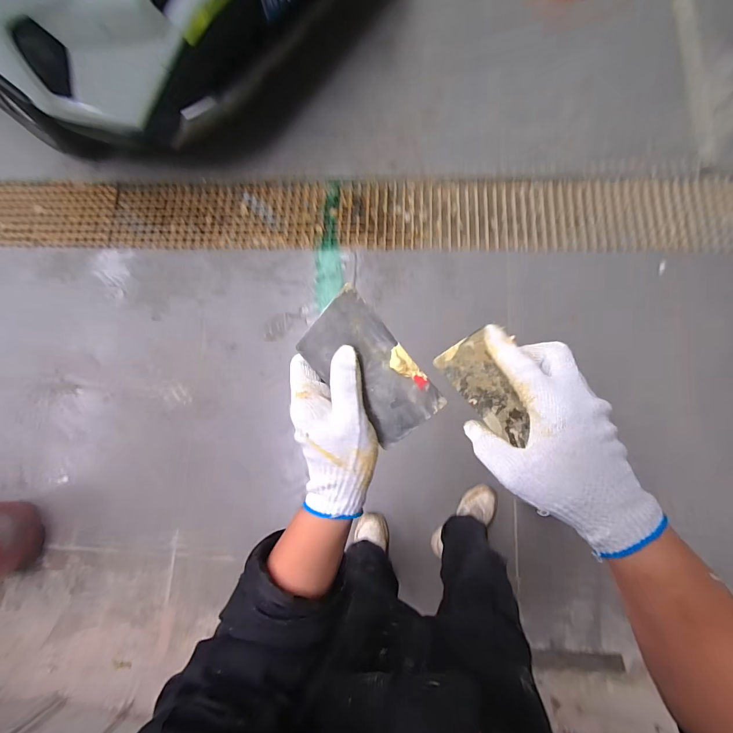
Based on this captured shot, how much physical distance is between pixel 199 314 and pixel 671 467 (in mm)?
1817

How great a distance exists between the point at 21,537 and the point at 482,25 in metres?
2.552

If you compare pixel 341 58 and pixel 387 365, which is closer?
pixel 387 365

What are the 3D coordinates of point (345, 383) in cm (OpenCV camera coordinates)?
(-1.7, 1.4, 31.7)

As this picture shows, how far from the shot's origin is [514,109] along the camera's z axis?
149.8 cm

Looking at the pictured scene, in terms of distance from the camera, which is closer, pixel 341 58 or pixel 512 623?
pixel 512 623

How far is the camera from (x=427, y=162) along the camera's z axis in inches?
58.04

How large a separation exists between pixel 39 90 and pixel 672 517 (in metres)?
2.423

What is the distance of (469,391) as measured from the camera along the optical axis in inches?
12.43

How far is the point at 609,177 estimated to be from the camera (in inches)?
55.36

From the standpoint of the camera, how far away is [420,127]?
149.7cm

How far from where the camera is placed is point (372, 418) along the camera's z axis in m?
0.342

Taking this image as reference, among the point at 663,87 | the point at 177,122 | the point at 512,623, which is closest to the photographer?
the point at 512,623

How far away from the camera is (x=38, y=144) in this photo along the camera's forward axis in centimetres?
155.8

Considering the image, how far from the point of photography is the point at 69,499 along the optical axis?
4.456 feet

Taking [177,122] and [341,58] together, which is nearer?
[177,122]

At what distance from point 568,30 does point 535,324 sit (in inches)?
47.76

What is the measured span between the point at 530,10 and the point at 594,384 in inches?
60.34

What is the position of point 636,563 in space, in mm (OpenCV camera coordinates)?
(194, 141, 269)

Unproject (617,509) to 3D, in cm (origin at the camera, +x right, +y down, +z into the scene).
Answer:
(18.0, 10.2, 26.8)

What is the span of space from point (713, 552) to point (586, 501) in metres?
1.444

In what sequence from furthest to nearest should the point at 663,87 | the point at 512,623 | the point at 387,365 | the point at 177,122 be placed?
the point at 663,87
the point at 177,122
the point at 512,623
the point at 387,365

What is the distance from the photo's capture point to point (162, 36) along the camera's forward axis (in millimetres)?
1019
